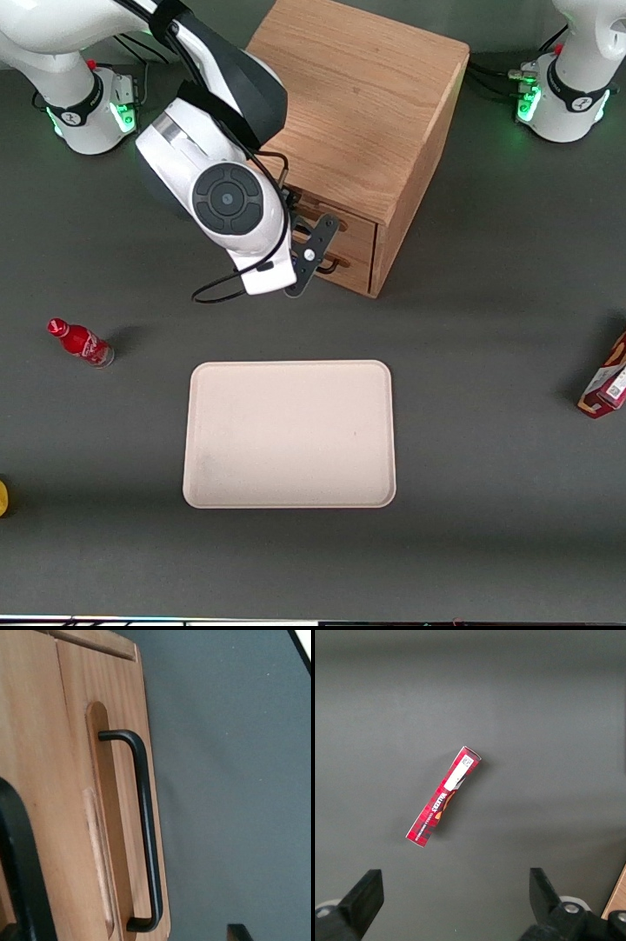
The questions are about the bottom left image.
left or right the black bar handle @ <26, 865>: left
